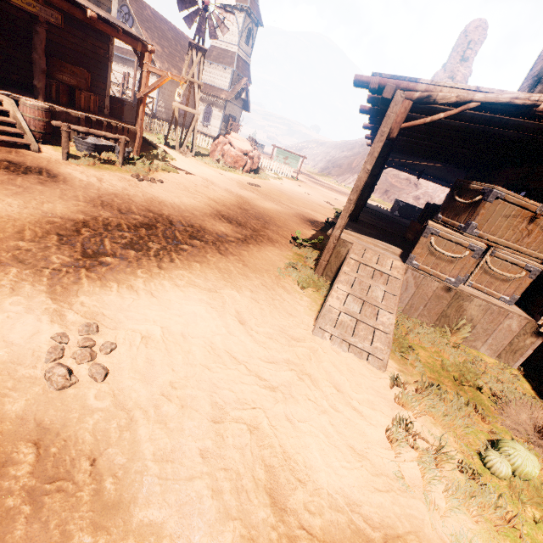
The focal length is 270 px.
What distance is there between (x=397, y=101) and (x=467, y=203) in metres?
2.20

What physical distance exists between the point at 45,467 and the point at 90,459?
229 mm

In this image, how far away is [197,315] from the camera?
3.38m

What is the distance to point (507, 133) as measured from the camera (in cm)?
562

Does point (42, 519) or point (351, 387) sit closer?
point (42, 519)

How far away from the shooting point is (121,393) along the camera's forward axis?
86.6 inches

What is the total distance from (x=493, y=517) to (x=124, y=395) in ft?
10.7

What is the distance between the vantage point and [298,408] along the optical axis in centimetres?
263

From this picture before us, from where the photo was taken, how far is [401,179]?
45.2 m

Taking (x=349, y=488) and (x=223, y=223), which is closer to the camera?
(x=349, y=488)

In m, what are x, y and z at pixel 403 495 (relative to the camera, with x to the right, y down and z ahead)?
(1.08, 1.83, 2.21)

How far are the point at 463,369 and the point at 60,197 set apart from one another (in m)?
7.49

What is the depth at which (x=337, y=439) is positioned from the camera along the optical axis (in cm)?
248

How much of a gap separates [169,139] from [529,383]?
22186mm

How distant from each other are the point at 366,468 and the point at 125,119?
1526 centimetres

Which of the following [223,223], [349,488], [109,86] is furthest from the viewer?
[109,86]

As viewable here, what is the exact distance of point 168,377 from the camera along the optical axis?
2.45 meters

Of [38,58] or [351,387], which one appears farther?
[38,58]

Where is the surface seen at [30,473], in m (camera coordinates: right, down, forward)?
(-1.41, 1.18, 1.59)

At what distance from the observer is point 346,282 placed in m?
4.67

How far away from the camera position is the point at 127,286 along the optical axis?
11.2 ft

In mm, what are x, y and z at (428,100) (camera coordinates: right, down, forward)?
(2457, -2684, 4262)

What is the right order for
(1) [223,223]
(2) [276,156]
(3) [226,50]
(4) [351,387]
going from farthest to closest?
(3) [226,50], (2) [276,156], (1) [223,223], (4) [351,387]
